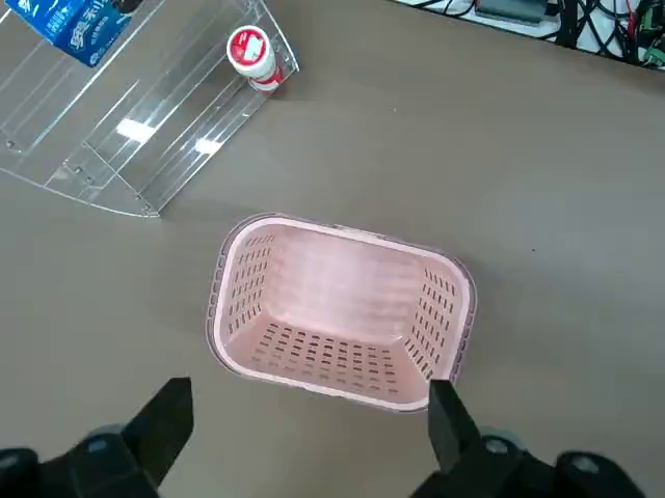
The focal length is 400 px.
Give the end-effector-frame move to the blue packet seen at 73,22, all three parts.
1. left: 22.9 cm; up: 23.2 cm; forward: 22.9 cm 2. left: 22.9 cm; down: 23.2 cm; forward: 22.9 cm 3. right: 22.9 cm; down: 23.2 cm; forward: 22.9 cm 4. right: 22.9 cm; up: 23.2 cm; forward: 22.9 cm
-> 1.
